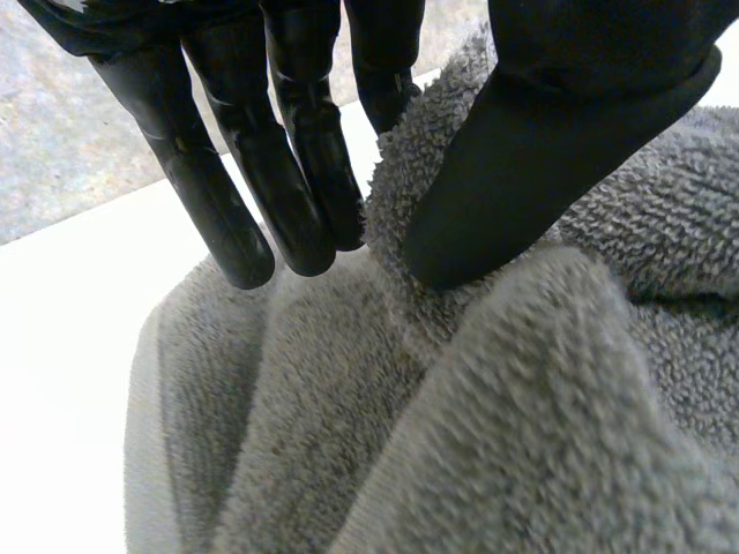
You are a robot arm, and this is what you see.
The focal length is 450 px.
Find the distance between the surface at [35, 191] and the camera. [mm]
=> 536 millimetres
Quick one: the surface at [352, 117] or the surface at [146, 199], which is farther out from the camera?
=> the surface at [352, 117]
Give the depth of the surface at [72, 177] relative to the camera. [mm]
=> 552 millimetres
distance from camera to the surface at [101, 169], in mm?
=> 566 millimetres
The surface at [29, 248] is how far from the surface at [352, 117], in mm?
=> 422 millimetres
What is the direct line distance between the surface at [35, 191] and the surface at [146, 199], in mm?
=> 130 millimetres
